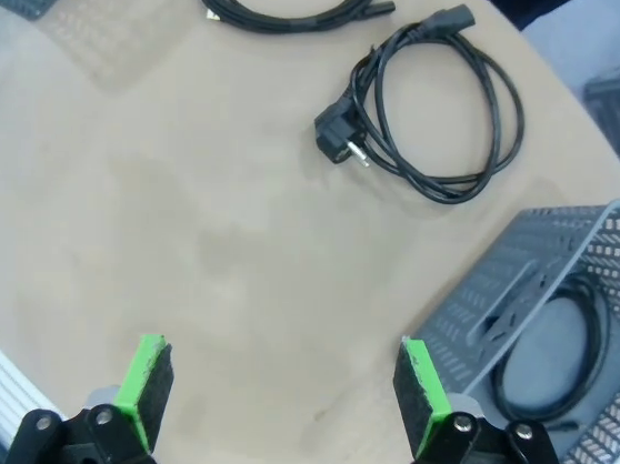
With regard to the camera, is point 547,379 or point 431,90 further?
point 547,379

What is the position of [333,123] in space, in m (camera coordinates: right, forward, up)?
(0.018, 0.298, 0.082)

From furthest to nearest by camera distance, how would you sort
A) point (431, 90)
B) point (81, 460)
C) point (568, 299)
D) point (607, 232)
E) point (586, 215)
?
1. point (568, 299)
2. point (431, 90)
3. point (607, 232)
4. point (586, 215)
5. point (81, 460)

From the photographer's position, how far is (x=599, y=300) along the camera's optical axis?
346 millimetres

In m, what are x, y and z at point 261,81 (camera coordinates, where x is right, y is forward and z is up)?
(-0.041, 0.321, 0.126)

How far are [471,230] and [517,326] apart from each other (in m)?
0.135

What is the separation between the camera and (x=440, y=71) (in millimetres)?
328

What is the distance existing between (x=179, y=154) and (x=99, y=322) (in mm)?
171

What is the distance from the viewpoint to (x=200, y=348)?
1.113 ft

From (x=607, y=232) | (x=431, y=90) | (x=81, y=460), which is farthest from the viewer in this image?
(x=431, y=90)

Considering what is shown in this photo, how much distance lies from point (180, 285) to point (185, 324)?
3.5 centimetres

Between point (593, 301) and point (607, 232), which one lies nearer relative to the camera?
point (607, 232)

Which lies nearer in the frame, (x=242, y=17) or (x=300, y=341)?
(x=242, y=17)

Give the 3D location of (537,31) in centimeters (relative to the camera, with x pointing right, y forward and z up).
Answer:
(82.2, 118.1, 73.4)

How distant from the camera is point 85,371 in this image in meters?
0.336

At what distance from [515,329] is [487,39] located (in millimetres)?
267

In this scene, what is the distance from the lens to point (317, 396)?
0.349 metres

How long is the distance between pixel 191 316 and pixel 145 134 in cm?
16.2

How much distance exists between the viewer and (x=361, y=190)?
1.096 ft

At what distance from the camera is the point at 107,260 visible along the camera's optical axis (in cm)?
32.8

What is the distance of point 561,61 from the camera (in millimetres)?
1190

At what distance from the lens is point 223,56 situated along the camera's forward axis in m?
0.317

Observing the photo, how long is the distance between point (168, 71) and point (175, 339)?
23.4 centimetres
